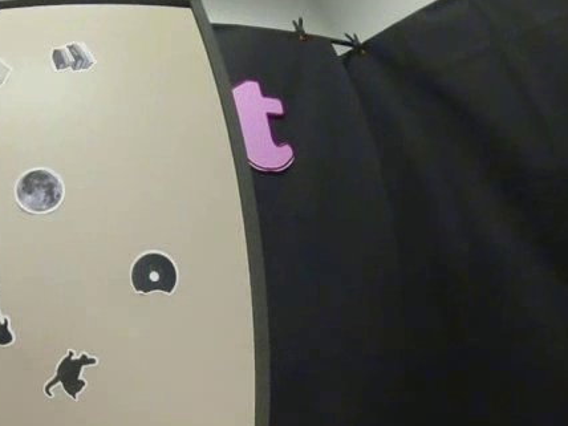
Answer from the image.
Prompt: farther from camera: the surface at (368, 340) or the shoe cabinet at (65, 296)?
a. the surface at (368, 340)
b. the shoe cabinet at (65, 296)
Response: a

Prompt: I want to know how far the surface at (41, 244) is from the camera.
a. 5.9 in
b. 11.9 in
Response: b

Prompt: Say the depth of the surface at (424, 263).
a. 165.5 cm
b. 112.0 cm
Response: b

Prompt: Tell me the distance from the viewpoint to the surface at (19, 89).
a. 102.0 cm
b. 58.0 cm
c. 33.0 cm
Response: c

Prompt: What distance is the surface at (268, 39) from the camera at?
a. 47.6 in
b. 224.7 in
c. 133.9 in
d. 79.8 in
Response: a

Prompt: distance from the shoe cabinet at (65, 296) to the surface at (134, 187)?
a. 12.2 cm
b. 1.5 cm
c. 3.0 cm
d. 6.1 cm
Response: a

